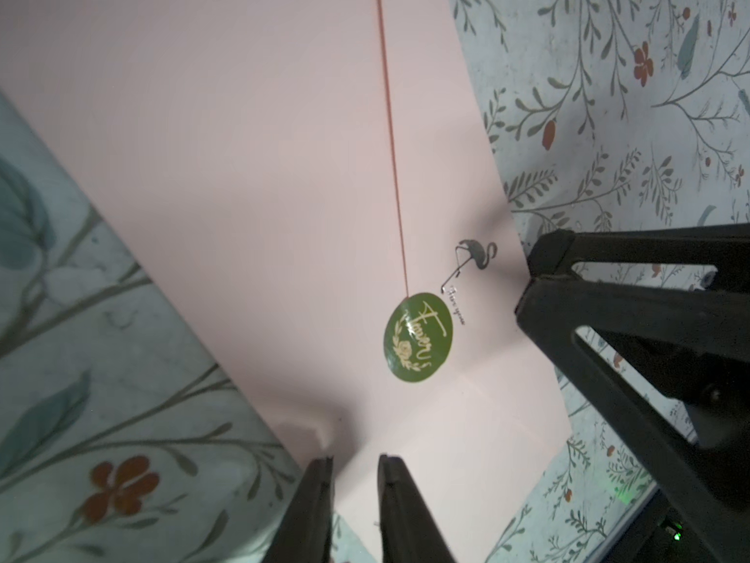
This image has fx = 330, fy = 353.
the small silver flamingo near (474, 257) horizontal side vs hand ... right
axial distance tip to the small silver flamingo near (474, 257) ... 4.4 centimetres
